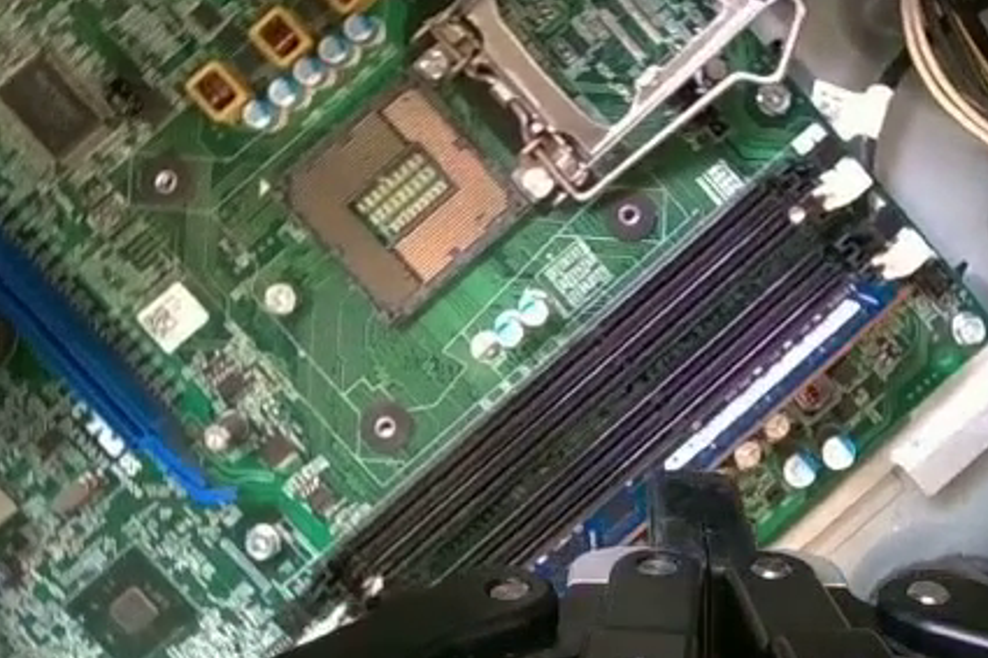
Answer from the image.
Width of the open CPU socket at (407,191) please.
Around 3.9 cm

